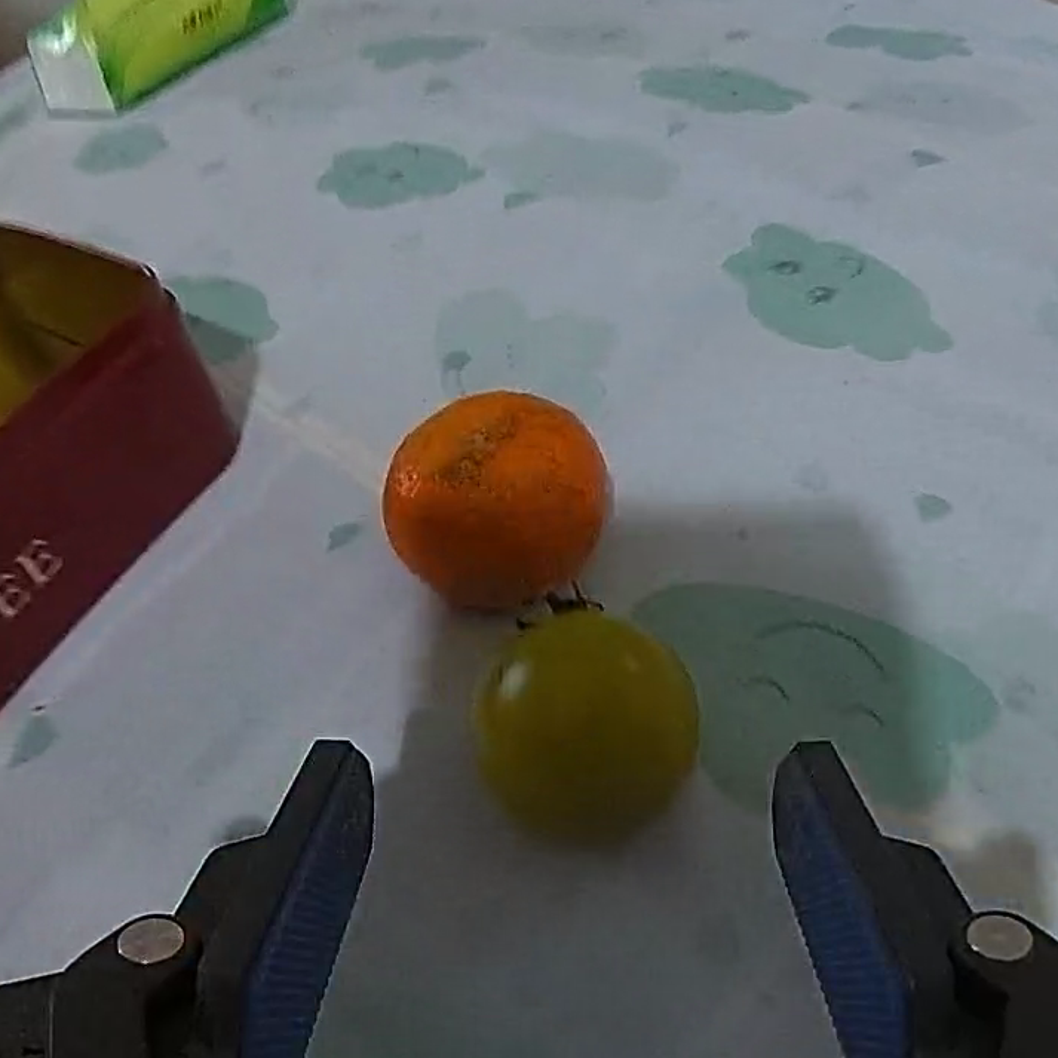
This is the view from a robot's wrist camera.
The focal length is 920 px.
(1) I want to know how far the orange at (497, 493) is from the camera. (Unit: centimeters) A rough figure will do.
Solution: 16 centimeters
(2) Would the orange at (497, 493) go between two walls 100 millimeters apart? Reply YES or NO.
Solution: YES
